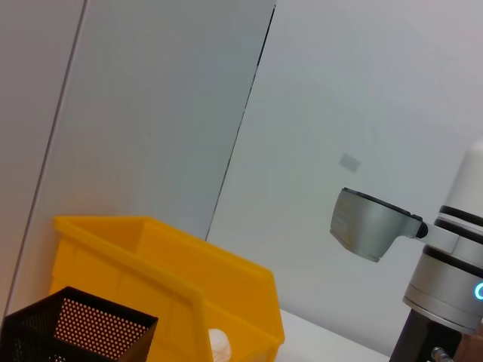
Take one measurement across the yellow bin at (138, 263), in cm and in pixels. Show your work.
Real span: about 22.9 cm
Opposite edges: (51, 288), (275, 291)
Apparent span = sqrt((275 - 51)^2 + (291 - 288)^2) = 224 px
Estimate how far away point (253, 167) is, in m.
0.81
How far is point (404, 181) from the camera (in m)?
0.72
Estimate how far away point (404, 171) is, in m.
0.72
